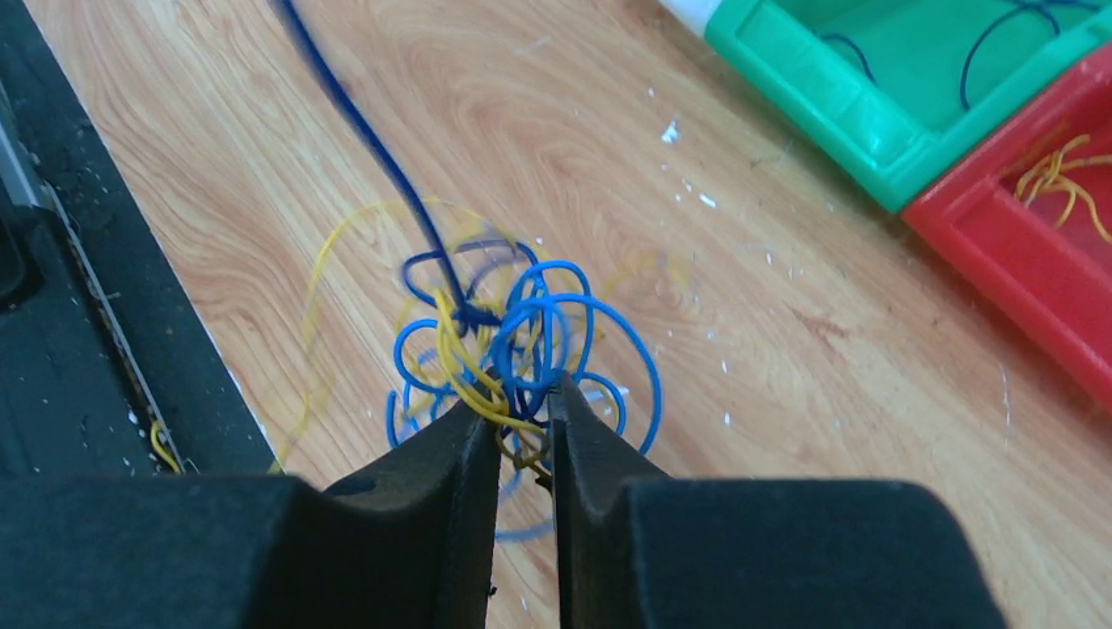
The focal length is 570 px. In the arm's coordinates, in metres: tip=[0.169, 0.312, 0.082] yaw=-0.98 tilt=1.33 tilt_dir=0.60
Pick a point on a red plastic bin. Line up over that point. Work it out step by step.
Red plastic bin: at (1036, 265)
Going straight down, the gripper lands at: (544, 447)
Offset right in the picture ≈ 0.171 m
Offset up in the picture ≈ 0.050 m
Picture right, in the arm's axes = (cos(yaw), sin(yaw)) = (cos(-0.98), sin(-0.98)) = (0.557, -0.830)
Picture up, in the arm's axes = (-sin(yaw), cos(yaw)) = (0.830, 0.557)
Move = offset right × picture right + offset up × picture up = 0.171 × (0.557, -0.830) + 0.050 × (0.830, 0.557) = (0.137, -0.114) m
New position = tip + move = (0.169, 0.312) + (0.137, -0.114) = (0.306, 0.198) m
Length of the move = √(0.137² + (-0.114)²) = 0.178 m
Already lined up (within 0.02 m)? 0.178 ≥ 0.02, so no
